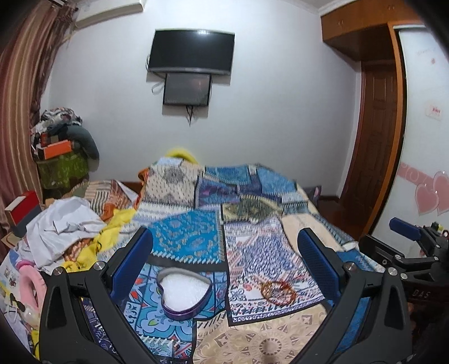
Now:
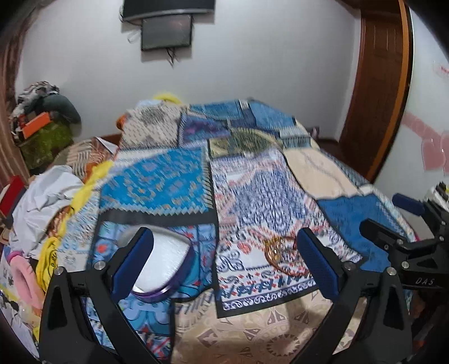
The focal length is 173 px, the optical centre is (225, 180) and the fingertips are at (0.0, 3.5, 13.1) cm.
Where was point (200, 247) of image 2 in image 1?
[215, 287]
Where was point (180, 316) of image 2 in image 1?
[200, 329]
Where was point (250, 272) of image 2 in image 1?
[250, 302]
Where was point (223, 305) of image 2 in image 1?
[232, 319]
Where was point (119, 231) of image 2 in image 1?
[153, 270]
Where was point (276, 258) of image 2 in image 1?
[268, 294]
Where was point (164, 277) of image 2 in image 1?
[191, 303]
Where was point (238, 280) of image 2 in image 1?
[242, 305]
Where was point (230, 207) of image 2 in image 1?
[238, 261]
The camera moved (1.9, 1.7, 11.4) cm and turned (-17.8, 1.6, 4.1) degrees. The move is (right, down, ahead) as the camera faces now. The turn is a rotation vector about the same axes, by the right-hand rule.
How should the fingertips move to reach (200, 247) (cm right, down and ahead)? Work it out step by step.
Match in image 1: (215, 287)
Lens distortion: too large to triangulate
Depth: about 22.8 cm
Right of the camera: about -3.4 cm
Down from the camera: about 9.4 cm
From the fingertips = (right, down, depth) - fingertips = (-3.4, 9.4, 22.8) - (0.0, 3.5, 13.1) = (-3.4, 5.9, 9.7) cm
Between the fingers? no
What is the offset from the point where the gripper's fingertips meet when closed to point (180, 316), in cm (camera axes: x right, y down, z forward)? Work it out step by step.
Match in image 1: (200, 329)
Lens distortion: too large to triangulate
Depth: about 14.1 cm
Right of the camera: about -4.9 cm
Down from the camera: about 15.0 cm
From the fingertips = (right, down, depth) - fingertips = (-4.9, 15.0, 14.1) - (0.0, 3.5, 13.1) = (-4.9, 11.5, 1.0) cm
Between the fingers? no
